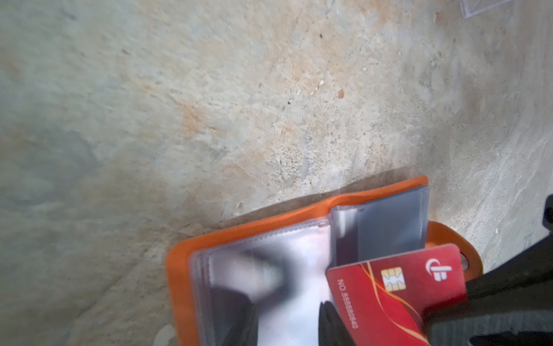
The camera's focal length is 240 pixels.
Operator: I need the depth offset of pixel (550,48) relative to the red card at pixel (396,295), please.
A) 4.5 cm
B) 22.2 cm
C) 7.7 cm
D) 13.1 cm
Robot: D
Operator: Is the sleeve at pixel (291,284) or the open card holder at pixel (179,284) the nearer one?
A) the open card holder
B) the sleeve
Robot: A
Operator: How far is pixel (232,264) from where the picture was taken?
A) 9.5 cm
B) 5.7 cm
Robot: A
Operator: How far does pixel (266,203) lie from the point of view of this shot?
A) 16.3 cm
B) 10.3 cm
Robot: B
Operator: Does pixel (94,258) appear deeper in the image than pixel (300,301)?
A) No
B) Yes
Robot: A
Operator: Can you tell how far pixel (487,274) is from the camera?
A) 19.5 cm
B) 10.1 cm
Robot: B
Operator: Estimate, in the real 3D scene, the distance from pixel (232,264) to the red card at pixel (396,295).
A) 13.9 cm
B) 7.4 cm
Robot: B
